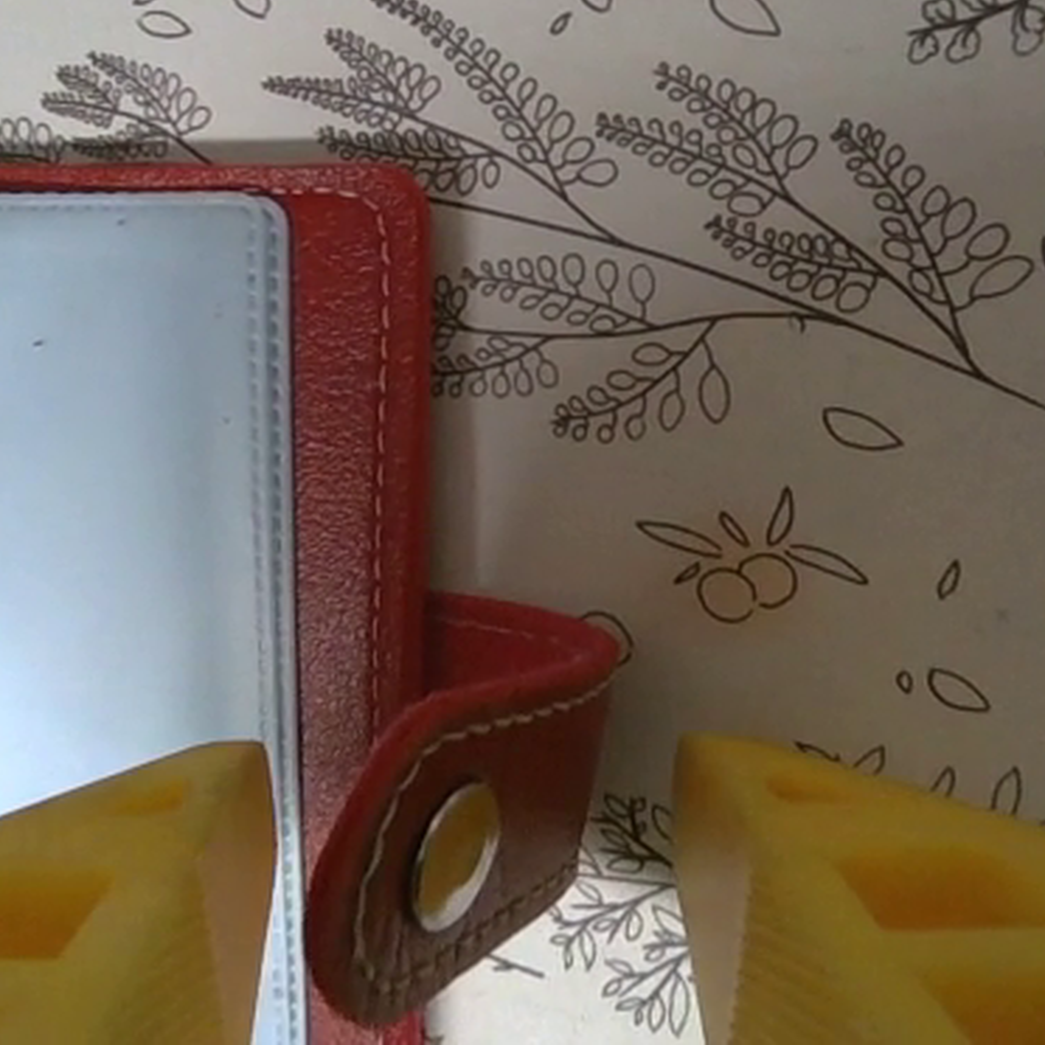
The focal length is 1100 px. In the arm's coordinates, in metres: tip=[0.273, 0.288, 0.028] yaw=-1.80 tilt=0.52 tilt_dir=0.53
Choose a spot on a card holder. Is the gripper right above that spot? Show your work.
Card holder: at (94, 470)
Where the gripper would land: (474, 788)
Error right in the picture ≈ -0.045 m
Error up in the picture ≈ 0.024 m
Picture right, in the arm's axes = (cos(yaw), sin(yaw)) = (cos(-1.80), sin(-1.80)) = (-0.227, -0.974)
Picture up, in the arm's axes = (-sin(yaw), cos(yaw)) = (0.974, -0.227)
Move = error right × picture right + error up × picture up = -0.045 × (-0.227, -0.974) + 0.024 × (0.974, -0.227) = (0.034, 0.038) m
Goal = tip + move = (0.273, 0.288) + (0.034, 0.038) = (0.307, 0.326) m
Length of the move = √(0.034² + 0.038²) = 0.051 m
Lined up (within 0.02 m)? 0.051 ≥ 0.02, so no
